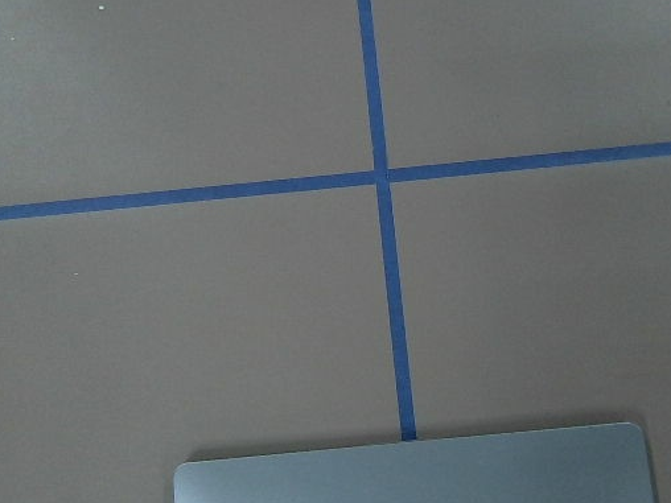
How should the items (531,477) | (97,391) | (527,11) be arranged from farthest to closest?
(527,11) > (97,391) > (531,477)

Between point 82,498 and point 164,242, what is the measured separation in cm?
18.2

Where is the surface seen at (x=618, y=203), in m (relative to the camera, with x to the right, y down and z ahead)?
(0.196, -0.033, 0.426)

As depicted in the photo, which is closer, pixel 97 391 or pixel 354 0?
pixel 97 391

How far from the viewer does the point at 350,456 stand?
39.9 cm

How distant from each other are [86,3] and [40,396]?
29.1 centimetres

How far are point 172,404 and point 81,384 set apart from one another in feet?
0.215

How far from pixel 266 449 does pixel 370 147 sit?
0.222 meters

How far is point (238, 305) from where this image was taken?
0.427m

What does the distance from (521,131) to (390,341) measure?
175 millimetres

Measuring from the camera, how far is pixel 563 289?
0.419 meters

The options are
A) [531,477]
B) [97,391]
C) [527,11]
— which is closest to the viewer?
[531,477]

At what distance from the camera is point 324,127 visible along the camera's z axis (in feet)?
1.451

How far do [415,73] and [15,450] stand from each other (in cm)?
38.5

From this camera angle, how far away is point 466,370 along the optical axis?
41.4 centimetres

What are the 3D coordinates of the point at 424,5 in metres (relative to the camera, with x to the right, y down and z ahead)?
(0.065, -0.180, 0.453)

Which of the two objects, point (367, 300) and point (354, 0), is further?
point (354, 0)

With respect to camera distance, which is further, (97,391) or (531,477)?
(97,391)

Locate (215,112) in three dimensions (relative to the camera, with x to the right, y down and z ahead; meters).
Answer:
(-0.087, -0.101, 0.447)

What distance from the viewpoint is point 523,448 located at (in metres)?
0.395

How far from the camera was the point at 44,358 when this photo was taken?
0.425m

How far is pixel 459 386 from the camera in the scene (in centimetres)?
41.3

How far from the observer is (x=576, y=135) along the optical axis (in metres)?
0.435
